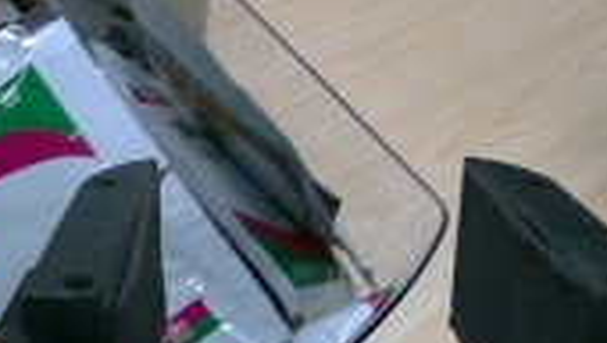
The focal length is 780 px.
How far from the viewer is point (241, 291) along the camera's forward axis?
0.152 m

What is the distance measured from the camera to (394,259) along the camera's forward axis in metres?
0.190

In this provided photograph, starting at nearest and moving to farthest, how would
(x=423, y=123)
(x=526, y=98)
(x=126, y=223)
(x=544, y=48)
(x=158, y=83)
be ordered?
(x=126, y=223), (x=158, y=83), (x=423, y=123), (x=526, y=98), (x=544, y=48)

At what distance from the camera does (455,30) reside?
0.521 meters

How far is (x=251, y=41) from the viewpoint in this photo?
0.213 m

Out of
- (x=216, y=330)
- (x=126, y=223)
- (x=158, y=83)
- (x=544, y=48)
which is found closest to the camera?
(x=126, y=223)

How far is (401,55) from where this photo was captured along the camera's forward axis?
491mm

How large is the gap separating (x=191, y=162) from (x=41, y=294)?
0.331ft

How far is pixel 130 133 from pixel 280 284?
0.043m

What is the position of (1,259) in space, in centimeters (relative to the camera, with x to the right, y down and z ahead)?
(-5.9, 1.7, 14.8)

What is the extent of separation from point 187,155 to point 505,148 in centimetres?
29.8

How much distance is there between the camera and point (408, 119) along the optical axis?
444mm

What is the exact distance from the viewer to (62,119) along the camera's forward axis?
152 mm

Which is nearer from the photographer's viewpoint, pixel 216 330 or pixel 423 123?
pixel 216 330

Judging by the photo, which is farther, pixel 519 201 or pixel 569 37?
pixel 569 37

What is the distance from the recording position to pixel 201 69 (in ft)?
0.532

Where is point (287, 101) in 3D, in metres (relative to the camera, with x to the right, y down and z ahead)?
(-0.005, -0.019, 0.208)

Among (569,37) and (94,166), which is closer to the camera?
(94,166)

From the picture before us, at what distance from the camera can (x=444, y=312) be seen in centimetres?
34.7

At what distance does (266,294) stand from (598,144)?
348 millimetres

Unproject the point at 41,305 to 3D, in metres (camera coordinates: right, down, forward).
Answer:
(-0.025, 0.013, 0.071)

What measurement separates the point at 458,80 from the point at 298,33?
104 millimetres

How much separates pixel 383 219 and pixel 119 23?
0.092m
